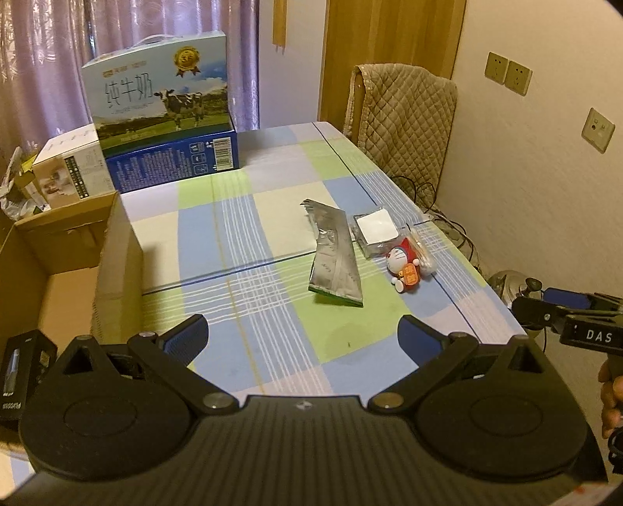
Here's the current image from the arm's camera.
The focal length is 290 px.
Now find how far point 197,263 is from point 301,223. Answer in centimeters. Format: JSON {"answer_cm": 18.6}
Of point 249,137 and point 241,188, which has the smaller depth? Format: JSON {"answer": "point 241,188"}
I'd like to know how much farther point 365,376 is than point 141,339 from where the camera is. Answer in centimeters. Format: JSON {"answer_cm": 22.9}
Is the camera closer to point 301,223 than to point 84,215? Format: JSON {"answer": false}
how far away is point 197,263 from the camera in this shot
Answer in centimeters. Format: JSON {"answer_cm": 42.4}
Measure point 241,188 to point 365,376, straight line. Answer in centimeters. Format: JSON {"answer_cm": 40.8}
